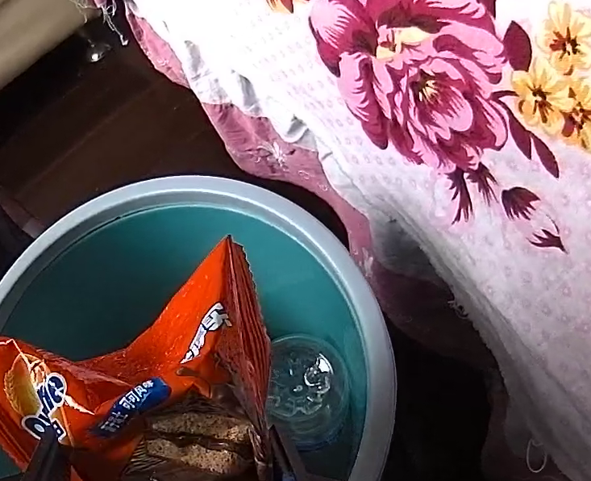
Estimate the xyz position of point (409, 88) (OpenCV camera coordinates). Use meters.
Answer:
(0.059, -0.075, 0.233)

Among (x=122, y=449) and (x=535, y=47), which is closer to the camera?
(x=122, y=449)

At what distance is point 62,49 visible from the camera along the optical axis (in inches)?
42.29

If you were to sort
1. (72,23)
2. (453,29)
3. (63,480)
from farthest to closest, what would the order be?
(72,23) → (453,29) → (63,480)

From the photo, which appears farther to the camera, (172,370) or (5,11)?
(5,11)

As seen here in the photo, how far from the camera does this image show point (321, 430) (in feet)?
0.942

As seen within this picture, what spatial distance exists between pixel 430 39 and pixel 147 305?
0.818 feet

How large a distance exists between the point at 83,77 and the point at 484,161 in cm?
108.3

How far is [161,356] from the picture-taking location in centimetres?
10.3

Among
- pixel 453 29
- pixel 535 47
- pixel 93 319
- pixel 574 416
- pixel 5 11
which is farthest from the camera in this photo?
pixel 5 11

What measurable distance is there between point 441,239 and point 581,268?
0.101 metres

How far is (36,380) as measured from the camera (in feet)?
0.328

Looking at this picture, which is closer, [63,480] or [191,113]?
[63,480]

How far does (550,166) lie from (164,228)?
21.1 cm

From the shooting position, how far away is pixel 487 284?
25.3 cm

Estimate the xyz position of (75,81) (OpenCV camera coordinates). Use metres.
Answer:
(-0.500, -0.399, 1.063)

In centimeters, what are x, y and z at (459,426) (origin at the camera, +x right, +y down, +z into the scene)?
(16.8, 17.1, 44.4)

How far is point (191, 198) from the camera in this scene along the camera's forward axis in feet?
0.876

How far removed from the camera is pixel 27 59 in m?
0.901

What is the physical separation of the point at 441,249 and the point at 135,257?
0.187m

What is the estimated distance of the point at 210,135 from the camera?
88.6 cm

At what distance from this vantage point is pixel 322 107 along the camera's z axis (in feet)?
1.049
